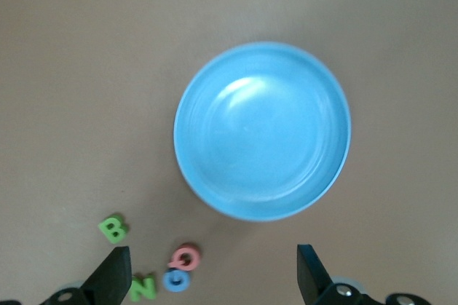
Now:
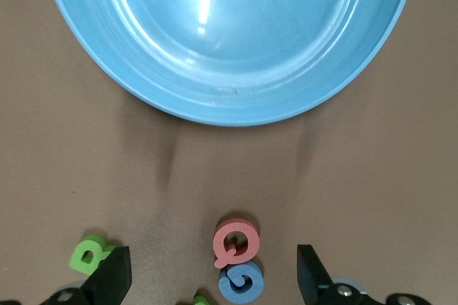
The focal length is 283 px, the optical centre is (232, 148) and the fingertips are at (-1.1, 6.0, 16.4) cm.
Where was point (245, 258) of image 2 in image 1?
[185, 268]
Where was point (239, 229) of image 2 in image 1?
[191, 253]
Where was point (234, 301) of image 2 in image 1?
[166, 287]
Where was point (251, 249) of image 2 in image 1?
[192, 265]
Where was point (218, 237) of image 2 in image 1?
[178, 251]
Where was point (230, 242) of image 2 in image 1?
[183, 257]
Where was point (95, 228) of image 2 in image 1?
[121, 213]
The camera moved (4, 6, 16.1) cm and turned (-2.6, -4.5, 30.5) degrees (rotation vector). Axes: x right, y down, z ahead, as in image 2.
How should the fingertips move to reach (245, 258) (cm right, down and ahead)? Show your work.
Match in image 1: (185, 268)
Lens distortion: small
With the camera's turn undone = (185, 268) rotated by (2.6, 4.5, -30.5) degrees = (270, 255)
Parallax in x = 270 - 245 = 25 px
Pixels from centre = 270 - 232 = 38 px
Depth = (focal length * move right - pixels from centre * move ahead) / parallax = (283 * 4 - 38 * 16.1) / 25 = (1132 - 611.8) / 25 = 520.2 / 25 = 20.8 cm
Right of the camera = (x - centre x) * depth / focal length = (245 - 232) * 20.8 / 283 = 1.0 cm
Down from the camera = (y - centre y) * depth / focal length = (258 - 148) * 20.8 / 283 = 8.1 cm
Offset = (right, down, depth) - fingertips = (1.0, 8.1, 20.8) - (-1.1, 6.0, 16.4) = (2.1, 2.1, 4.4) cm
Between the fingers? no
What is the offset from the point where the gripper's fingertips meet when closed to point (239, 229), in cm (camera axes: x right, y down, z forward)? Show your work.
Match in image 1: (191, 253)
Lens distortion: small
With the camera's turn undone = (191, 253) rotated by (2.6, 4.5, -30.5) degrees = (267, 240)
Parallax in x = 267 - 239 = 28 px
Pixels from centre = 267 - 232 = 35 px
Depth = (focal length * move right - pixels from centre * move ahead) / parallax = (283 * 4 - 35 * 16.1) / 28 = (1132 - 563.5) / 28 = 568.5 / 28 = 20.3 cm
Right of the camera = (x - centre x) * depth / focal length = (239 - 232) * 20.3 / 283 = 0.5 cm
Down from the camera = (y - centre y) * depth / focal length = (229 - 148) * 20.3 / 283 = 5.8 cm
Offset = (right, down, depth) - fingertips = (0.5, 5.8, 20.3) - (-1.1, 6.0, 16.4) = (1.6, -0.2, 3.9) cm
Between the fingers? no
